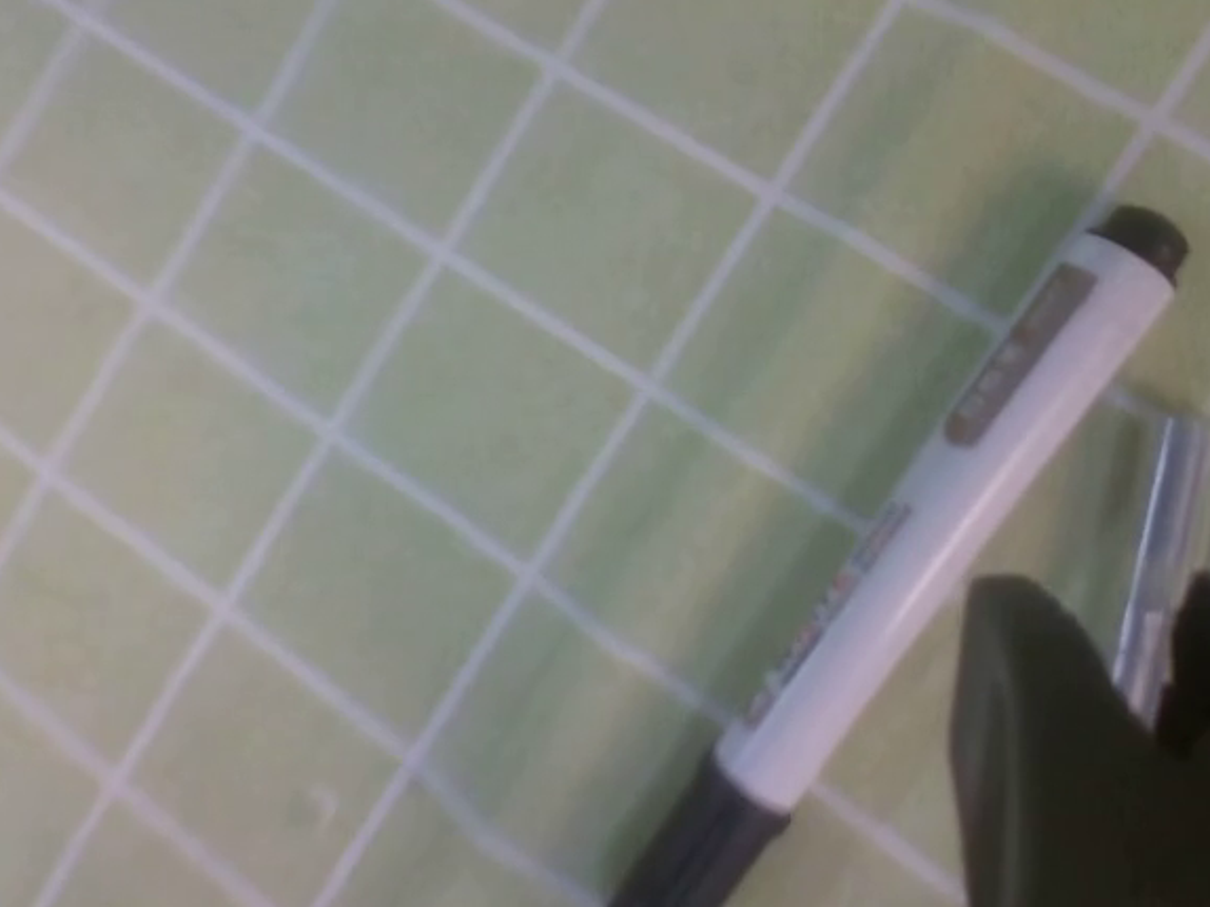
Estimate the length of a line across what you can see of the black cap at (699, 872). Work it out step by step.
Real size ~ 1.5 cm
Edge pixels: (653, 842), (731, 893)
Size in the image = sqrt((731 - 653)**2 + (893 - 842)**2) = 93 px
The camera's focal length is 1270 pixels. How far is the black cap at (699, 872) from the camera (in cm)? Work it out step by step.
Depth = focal length * real size / size in the image = 1270 * 1.5 / 93 = 20.5 cm
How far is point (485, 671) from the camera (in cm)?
23.4
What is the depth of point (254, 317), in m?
0.254
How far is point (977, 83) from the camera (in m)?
0.220
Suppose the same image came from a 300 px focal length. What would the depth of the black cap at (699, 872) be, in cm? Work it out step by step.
Depth = focal length * real size / size in the image = 300 * 1.5 / 93 = 4.8 cm
